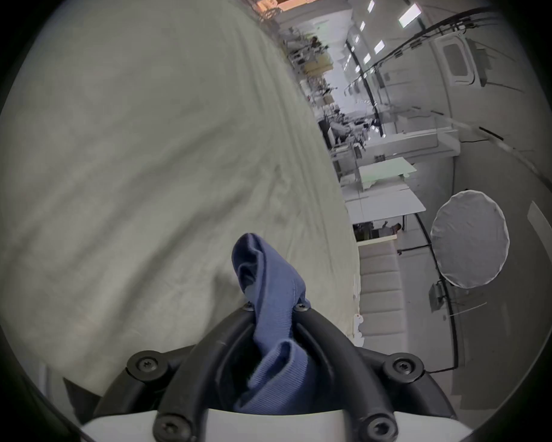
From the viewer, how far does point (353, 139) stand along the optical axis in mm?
3591

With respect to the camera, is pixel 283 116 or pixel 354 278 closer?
pixel 283 116

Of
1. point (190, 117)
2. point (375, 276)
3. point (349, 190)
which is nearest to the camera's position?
point (190, 117)

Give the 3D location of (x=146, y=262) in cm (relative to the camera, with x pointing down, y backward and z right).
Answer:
(2.5, -8.1, -7.7)

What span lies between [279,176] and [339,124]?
13.337ft

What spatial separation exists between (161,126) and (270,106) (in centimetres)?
25.1

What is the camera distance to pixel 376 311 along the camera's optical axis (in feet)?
3.048

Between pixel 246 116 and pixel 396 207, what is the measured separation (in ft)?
11.166

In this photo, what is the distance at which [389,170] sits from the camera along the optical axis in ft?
11.665

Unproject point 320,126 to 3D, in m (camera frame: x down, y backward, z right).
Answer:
(-2.152, -3.430, 0.997)

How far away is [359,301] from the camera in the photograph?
1.052m

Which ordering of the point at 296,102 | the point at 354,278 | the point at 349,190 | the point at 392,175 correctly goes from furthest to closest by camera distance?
the point at 349,190 > the point at 392,175 > the point at 354,278 > the point at 296,102

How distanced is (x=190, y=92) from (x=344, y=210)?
1038 mm

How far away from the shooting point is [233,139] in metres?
0.175

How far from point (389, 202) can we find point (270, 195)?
356.8 cm

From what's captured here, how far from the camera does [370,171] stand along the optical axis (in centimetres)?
387.5

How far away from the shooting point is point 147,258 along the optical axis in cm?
8.3

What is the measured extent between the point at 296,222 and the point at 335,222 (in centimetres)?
41.0

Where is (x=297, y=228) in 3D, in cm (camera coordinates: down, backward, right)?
(1.2, -28.9, 3.7)

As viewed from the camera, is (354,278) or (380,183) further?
(380,183)

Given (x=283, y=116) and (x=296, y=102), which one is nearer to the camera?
(x=283, y=116)

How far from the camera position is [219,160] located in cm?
15.2

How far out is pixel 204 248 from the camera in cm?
12.4
